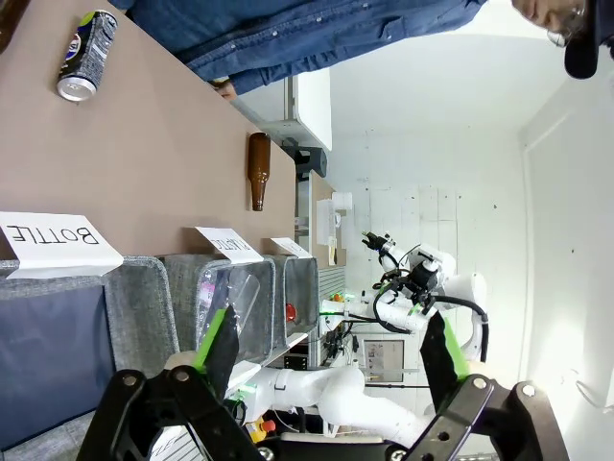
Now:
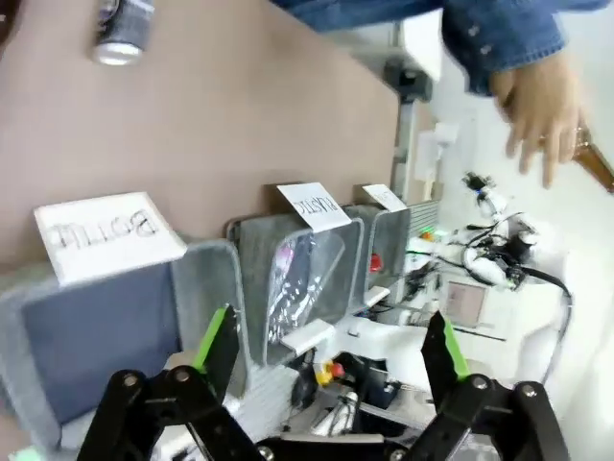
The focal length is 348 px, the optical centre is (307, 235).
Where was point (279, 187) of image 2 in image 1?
[197, 228]
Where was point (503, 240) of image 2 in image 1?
[406, 272]
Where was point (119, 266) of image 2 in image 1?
[70, 261]
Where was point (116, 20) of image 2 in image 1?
[78, 60]
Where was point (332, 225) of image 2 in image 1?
[247, 260]
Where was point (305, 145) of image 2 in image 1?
[217, 196]
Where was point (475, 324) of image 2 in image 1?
[400, 375]
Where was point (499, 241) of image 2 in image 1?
[403, 272]
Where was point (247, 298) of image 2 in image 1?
[176, 324]
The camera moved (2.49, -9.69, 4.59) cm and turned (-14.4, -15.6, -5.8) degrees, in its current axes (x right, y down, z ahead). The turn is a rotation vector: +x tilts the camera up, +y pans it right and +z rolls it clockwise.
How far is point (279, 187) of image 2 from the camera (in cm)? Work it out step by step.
Match in image 1: (197, 228)
Lens distortion: small
Corrected for the turn = (197, 228) rotated by (14.4, 15.6, 5.8) degrees = (299, 134)
Disparity in y = 134 - 187 = -53 px
Pixels from centre = 134 - 235 = -101 px
Depth = (focal length * move down - pixels from centre * move ahead) / disparity = (348 * (-9.69) - (-101) * 4.59) / (-53) = (-3372.12 - (-463.59)) / (-53) = -2908.53 / (-53) = 54.9 cm
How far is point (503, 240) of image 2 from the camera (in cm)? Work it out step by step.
Match in image 1: (406, 272)
Lens distortion: too large to triangulate
Estimated depth ~ 76.7 cm
